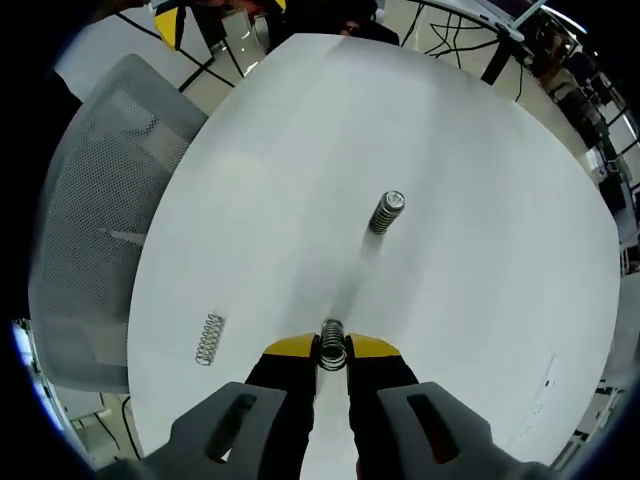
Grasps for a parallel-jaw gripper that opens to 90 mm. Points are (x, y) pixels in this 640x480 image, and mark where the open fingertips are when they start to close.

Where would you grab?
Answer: [[361, 202], [403, 232]]

